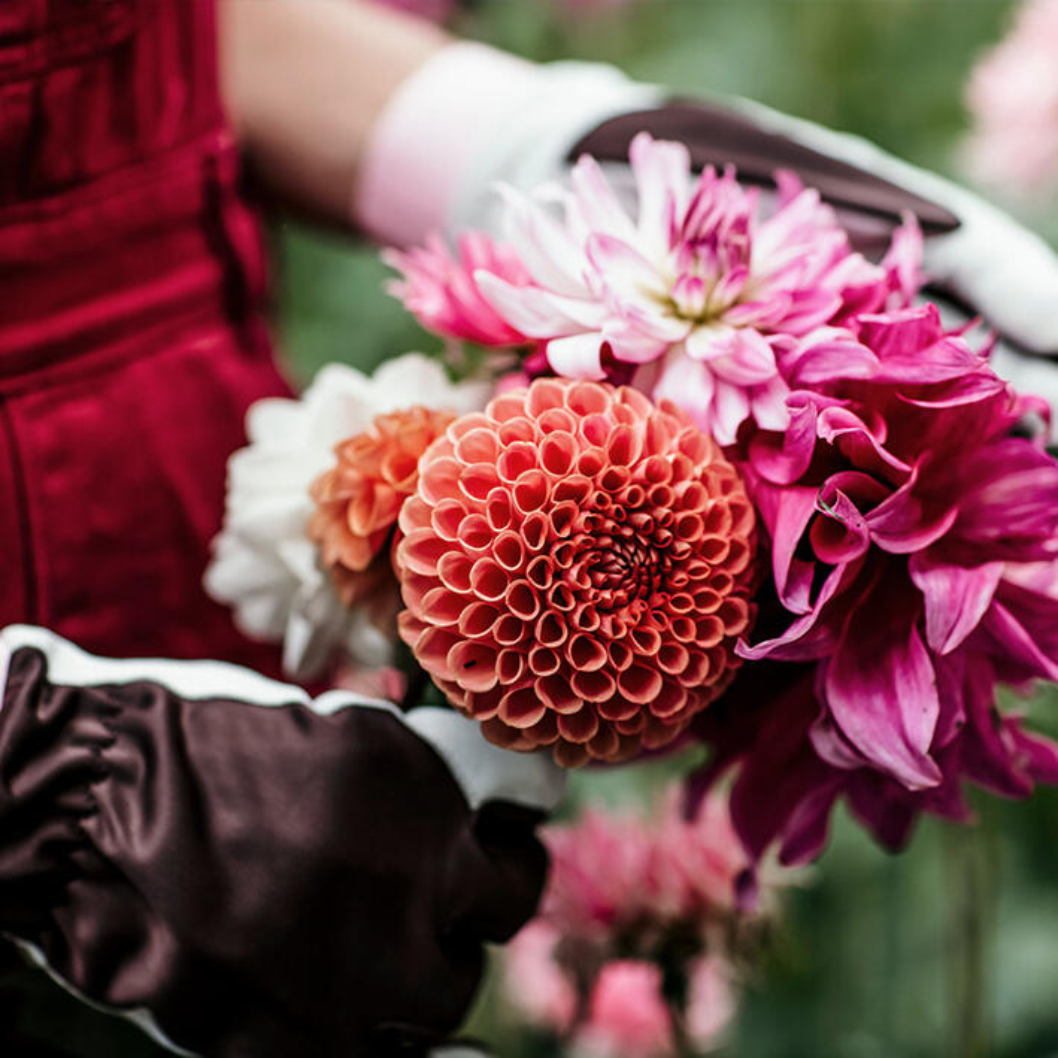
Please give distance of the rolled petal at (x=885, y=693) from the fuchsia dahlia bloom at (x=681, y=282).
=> 0.108m.
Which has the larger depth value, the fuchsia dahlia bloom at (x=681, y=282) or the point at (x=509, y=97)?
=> The point at (x=509, y=97).
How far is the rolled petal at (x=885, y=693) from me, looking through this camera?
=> 0.469m.
